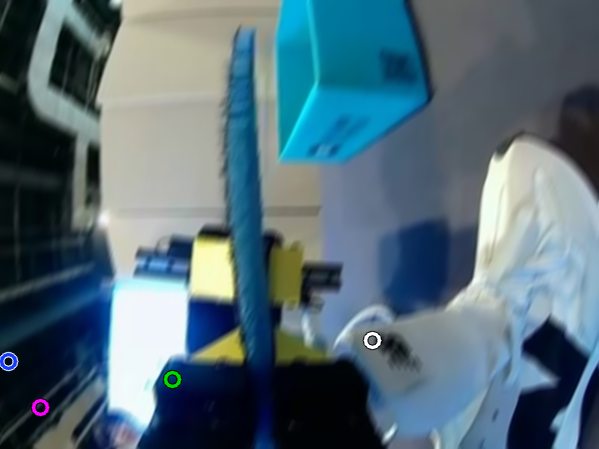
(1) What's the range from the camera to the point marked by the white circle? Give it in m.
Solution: 0.14
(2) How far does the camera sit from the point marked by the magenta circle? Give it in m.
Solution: 3.85
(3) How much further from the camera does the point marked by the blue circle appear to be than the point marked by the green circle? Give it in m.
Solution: 3.27
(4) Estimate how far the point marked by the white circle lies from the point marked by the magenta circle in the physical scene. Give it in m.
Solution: 7.09
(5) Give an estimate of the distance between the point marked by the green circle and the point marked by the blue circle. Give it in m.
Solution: 6.28
